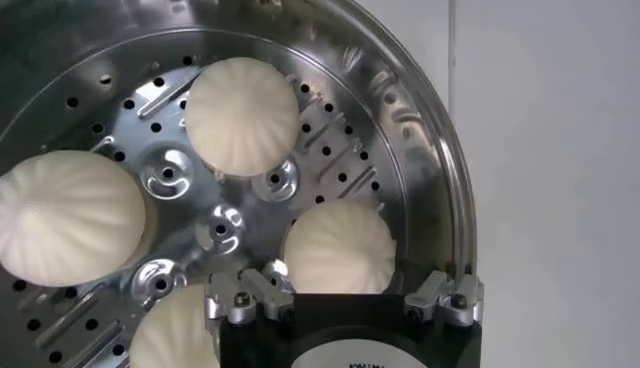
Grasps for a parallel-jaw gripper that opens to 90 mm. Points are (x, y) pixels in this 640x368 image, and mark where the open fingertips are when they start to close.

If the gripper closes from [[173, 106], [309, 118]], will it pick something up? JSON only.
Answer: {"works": true}

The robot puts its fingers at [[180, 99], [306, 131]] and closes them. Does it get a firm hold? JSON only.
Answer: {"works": true}

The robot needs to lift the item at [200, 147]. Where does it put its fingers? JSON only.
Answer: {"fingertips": [[172, 121], [308, 122]]}

